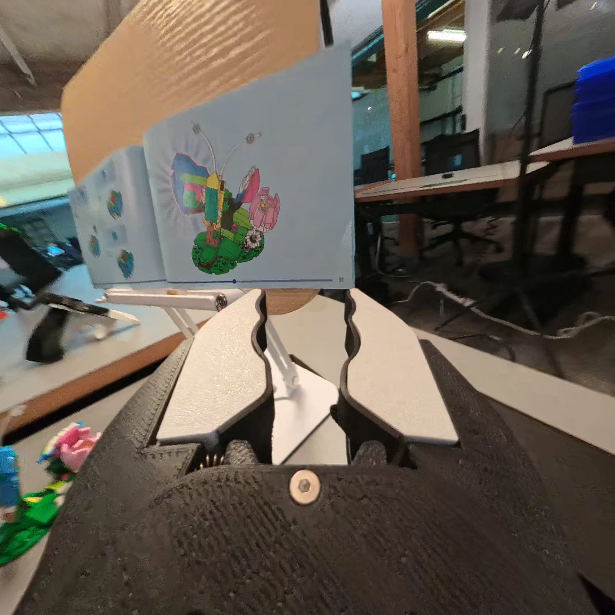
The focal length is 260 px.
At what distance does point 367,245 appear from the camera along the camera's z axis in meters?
2.085

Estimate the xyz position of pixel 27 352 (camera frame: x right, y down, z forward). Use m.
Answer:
(-0.487, 0.078, 0.448)

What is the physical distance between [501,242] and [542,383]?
8.453 feet

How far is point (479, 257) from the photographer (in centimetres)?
216.0

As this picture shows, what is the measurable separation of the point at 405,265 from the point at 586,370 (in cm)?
154.1

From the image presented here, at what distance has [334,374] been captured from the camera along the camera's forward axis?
0.336m

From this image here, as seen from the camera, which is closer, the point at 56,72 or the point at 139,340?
the point at 139,340

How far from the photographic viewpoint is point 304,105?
0.142 meters

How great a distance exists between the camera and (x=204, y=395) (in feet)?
0.239

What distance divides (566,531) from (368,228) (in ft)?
6.938

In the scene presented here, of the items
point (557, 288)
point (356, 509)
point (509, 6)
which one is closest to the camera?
point (356, 509)

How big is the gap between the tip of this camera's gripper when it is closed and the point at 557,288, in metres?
1.947

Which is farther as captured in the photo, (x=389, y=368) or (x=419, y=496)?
(x=389, y=368)

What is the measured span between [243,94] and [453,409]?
0.198 meters

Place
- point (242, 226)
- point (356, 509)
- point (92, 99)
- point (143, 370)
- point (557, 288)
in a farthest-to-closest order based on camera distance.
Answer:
1. point (557, 288)
2. point (143, 370)
3. point (92, 99)
4. point (242, 226)
5. point (356, 509)

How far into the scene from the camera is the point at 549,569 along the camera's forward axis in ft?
0.141

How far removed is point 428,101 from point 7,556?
4.678 meters

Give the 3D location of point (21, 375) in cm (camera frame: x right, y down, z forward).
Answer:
(-48.8, 11.7, 44.0)

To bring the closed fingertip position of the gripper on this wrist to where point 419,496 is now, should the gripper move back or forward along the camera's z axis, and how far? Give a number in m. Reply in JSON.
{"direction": "back", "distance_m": 0.096}

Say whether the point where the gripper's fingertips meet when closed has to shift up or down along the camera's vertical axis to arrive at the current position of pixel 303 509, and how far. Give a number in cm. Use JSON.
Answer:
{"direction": "down", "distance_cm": 4.4}

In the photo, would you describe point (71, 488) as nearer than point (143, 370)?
Yes

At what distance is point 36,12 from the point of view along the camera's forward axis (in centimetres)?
304.6

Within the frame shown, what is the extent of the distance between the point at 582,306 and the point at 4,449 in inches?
82.51

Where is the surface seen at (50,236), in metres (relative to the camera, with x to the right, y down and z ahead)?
(-4.827, -1.325, 4.839)

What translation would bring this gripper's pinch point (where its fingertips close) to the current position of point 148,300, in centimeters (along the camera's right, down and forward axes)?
(-14.7, 0.1, 9.4)

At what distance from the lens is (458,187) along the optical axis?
4.004 feet

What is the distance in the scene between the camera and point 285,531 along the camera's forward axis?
44mm
